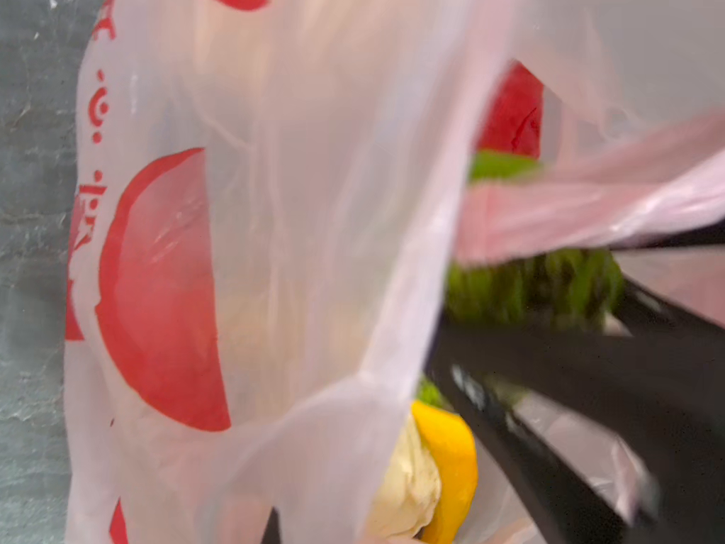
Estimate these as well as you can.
Operator: Distance of the spot at pixel (x=62, y=74) from the lens? Measure in m. Number only.
Robot: 0.186
Operator: how far apart the spot at pixel (x=5, y=254) and the spot at pixel (x=61, y=347)
Measure in m. Number only.
Robot: 0.040
Operator: So how far away from us is the spot at pixel (x=69, y=163) in this picture? Measure in m. Number only.
Robot: 0.183
Operator: Please tell me the depth of the spot at pixel (x=54, y=174) as seen from the camera. Measure in m. Number only.
Robot: 0.181
Operator: Say the depth of the spot at pixel (x=26, y=364). Measure in m. Number only.
Robot: 0.170
